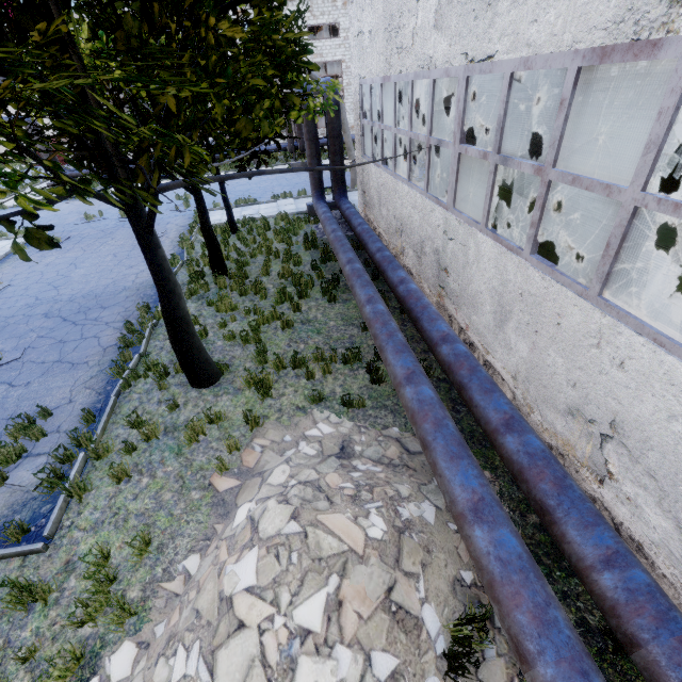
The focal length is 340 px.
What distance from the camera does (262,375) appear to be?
721 cm

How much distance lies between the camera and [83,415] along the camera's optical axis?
6.89 meters

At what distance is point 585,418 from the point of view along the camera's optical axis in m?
4.61

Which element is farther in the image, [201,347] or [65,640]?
[201,347]

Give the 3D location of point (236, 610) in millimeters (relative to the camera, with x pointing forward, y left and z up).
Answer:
(3631, 1118, -2865)

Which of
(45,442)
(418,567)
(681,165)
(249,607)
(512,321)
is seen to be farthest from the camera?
(681,165)

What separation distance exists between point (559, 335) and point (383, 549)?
3692 mm

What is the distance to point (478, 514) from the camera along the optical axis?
370 centimetres

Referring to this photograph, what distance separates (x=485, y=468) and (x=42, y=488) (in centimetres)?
753

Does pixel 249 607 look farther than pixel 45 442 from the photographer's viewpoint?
No

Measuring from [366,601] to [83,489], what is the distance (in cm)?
519

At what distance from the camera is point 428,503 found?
4.78 meters

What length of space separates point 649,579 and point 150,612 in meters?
5.51

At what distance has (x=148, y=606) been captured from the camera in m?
4.37

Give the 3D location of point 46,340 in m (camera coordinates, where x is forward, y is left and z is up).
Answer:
(9.79, 8.46, 0.02)

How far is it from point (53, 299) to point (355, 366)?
11319mm

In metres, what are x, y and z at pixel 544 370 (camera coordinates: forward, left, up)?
(5.26, -3.13, -0.45)

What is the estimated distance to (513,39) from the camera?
15.3 feet

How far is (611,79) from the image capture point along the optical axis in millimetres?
9156

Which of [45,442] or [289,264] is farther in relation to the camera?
[289,264]

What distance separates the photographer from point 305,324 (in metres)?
9.28

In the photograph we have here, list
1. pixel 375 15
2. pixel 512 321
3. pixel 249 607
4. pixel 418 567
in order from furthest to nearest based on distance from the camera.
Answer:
pixel 375 15 → pixel 512 321 → pixel 418 567 → pixel 249 607

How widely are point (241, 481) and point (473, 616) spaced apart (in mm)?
3723
